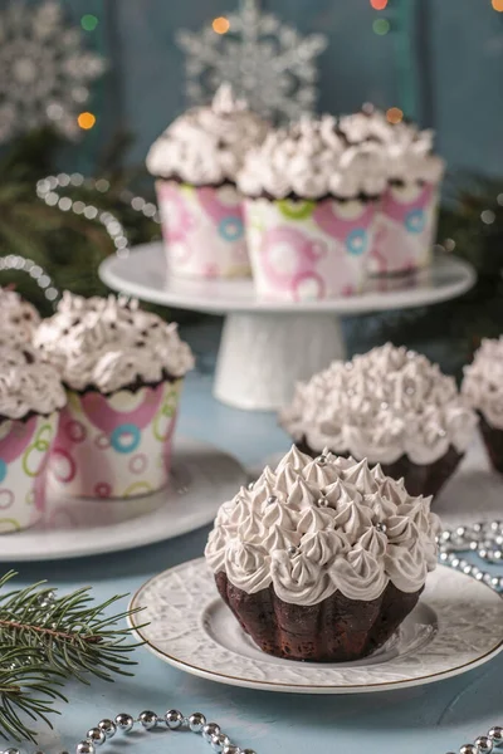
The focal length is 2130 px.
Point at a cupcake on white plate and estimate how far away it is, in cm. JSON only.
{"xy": [115, 395], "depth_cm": 95.6}
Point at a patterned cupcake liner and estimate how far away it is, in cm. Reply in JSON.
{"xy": [116, 441], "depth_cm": 96.6}
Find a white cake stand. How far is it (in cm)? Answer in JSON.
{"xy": [270, 323], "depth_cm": 115.9}
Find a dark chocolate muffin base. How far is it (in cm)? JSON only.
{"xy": [318, 622], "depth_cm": 78.5}
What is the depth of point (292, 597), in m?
0.778
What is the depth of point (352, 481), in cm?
80.3
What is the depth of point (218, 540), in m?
0.803
